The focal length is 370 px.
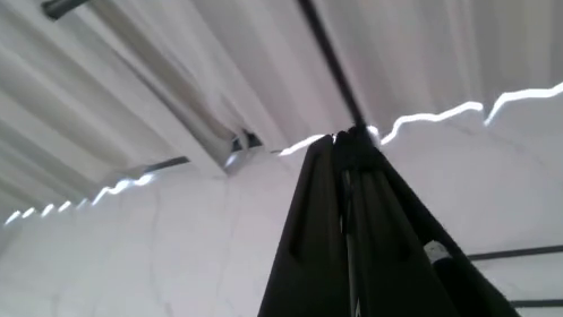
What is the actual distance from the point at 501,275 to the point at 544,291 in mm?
110

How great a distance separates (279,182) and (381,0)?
863 millimetres

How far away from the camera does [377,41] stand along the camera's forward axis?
1283 millimetres

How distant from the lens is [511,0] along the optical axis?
1090 millimetres

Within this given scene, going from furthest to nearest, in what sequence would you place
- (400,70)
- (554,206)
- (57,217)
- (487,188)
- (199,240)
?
(57,217) > (199,240) > (400,70) > (487,188) > (554,206)

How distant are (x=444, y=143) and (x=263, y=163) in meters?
0.820

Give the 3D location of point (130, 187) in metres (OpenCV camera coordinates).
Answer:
(-0.854, 0.166, 2.157)

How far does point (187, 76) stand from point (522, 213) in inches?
52.48

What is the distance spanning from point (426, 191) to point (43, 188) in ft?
7.023

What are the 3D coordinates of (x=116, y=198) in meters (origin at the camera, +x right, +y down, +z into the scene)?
(-0.938, 0.230, 2.159)

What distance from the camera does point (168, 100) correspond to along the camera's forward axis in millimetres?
1596

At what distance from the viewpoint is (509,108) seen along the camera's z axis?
4.437 ft

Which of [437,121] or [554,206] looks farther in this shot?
[437,121]

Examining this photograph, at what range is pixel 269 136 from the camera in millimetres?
1717

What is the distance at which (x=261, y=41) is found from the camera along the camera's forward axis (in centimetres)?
135.1

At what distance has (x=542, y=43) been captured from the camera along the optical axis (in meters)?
1.174

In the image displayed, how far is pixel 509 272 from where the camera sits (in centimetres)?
103.7

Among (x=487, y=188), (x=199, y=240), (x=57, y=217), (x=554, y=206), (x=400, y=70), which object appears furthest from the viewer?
(x=57, y=217)

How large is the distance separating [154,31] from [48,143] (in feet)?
3.227

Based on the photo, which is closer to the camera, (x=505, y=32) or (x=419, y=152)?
(x=505, y=32)

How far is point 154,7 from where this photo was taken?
1.263m

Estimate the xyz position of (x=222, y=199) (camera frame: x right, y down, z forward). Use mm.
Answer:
(-273, 196, 1765)
